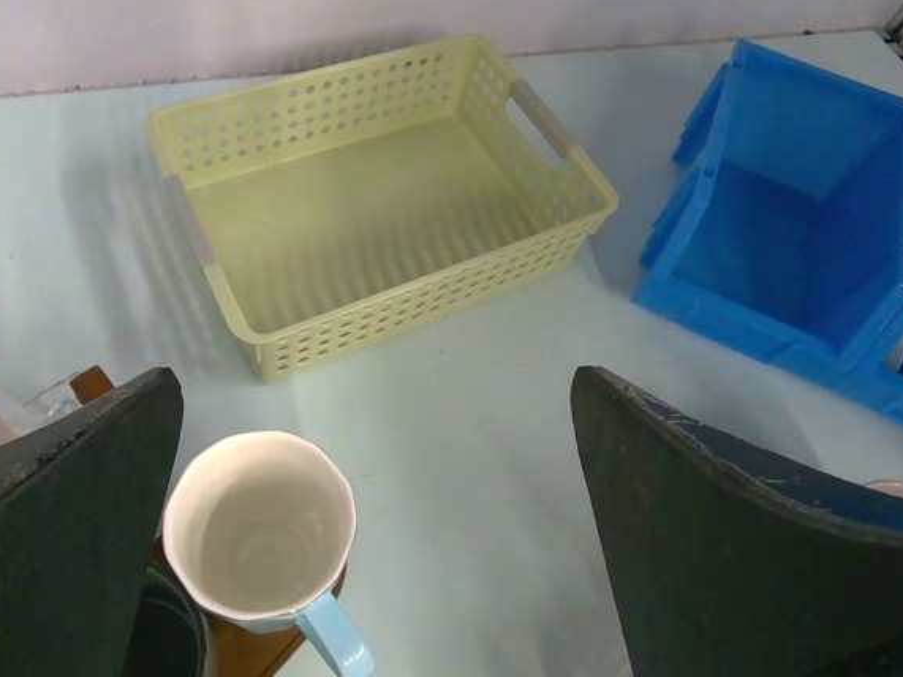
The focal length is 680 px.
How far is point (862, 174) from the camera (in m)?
0.57
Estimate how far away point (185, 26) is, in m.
0.60
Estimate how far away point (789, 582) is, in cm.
7.0
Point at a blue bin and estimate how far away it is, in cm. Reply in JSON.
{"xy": [783, 257], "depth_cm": 59.2}
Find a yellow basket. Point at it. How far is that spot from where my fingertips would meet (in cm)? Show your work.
Where the fingertips would meet: pixel (374, 385), depth ≈ 14.9 cm
Yellow basket: pixel (374, 201), depth ≈ 57.7 cm
Forward = object depth − fingertip depth = 57.7 − 14.9 = 42.8 cm
Right of the fingertips ≈ -0.5 cm
Down from the fingertips ≈ -10.1 cm
Straight-line distance = √(forward² + right² + down²) = √(42.8² + (-0.5)² + (-10.1)²) = 44.0 cm
